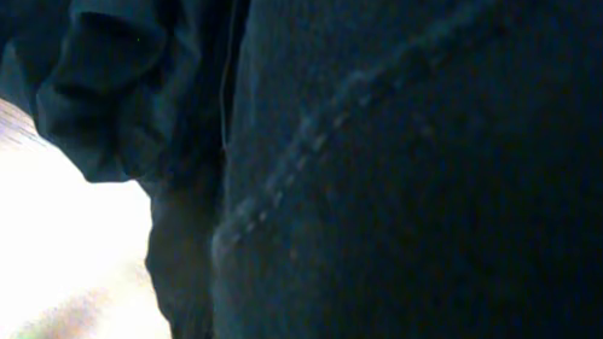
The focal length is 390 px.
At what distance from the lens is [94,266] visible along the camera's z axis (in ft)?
1.07

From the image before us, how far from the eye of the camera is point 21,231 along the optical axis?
351 millimetres

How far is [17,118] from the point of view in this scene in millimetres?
314

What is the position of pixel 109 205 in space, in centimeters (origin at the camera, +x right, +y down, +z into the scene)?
(-15.0, 2.8, 30.0)

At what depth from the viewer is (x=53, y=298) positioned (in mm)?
359

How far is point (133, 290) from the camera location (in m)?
0.31

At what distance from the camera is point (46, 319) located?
371mm

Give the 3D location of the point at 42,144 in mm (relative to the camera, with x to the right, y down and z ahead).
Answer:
(-212, -21, 310)

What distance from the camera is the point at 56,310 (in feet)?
1.19

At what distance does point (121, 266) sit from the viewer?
31.3 cm

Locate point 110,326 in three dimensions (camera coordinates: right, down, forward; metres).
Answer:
(-0.166, 0.136, 0.337)

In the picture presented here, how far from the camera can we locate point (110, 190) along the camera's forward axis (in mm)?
295
